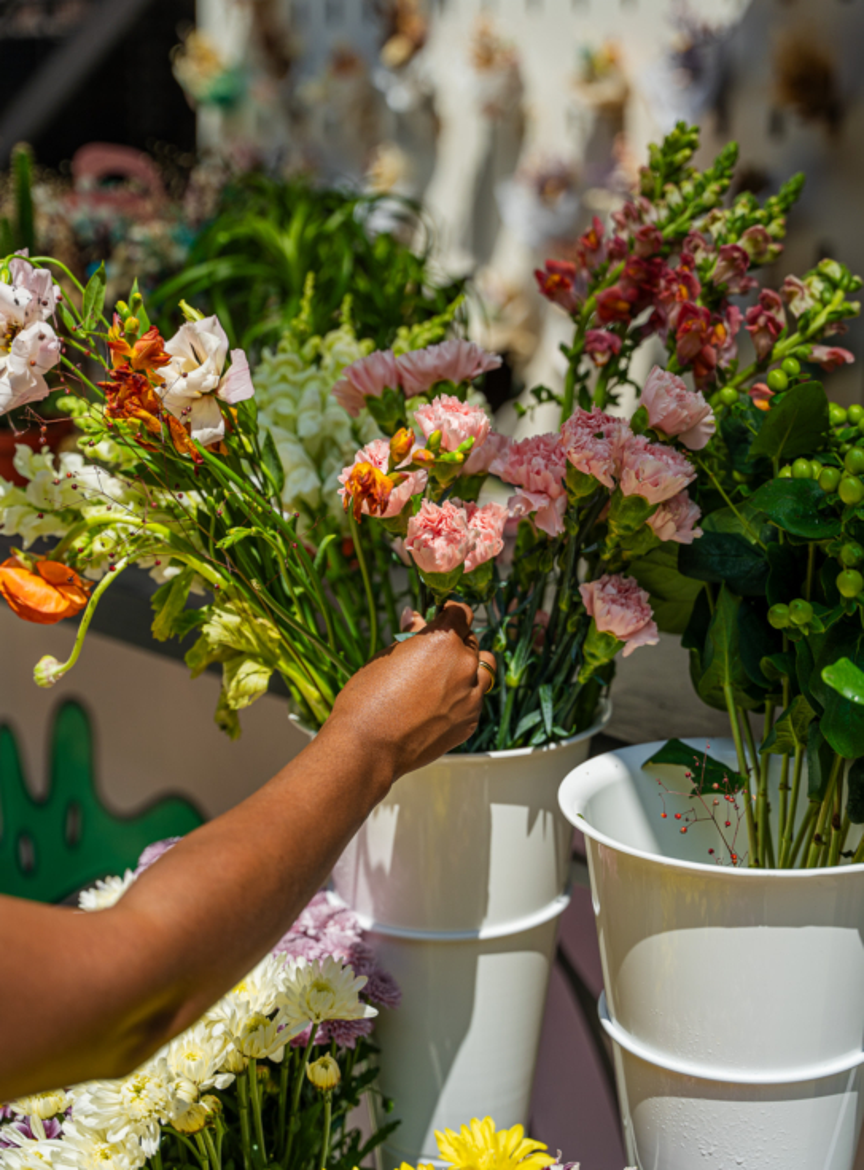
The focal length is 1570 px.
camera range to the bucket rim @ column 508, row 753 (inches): 37.1
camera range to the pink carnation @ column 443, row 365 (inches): 36.6
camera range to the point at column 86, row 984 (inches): 25.9
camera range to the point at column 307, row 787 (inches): 29.7
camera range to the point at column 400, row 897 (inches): 38.8
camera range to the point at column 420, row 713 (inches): 32.4
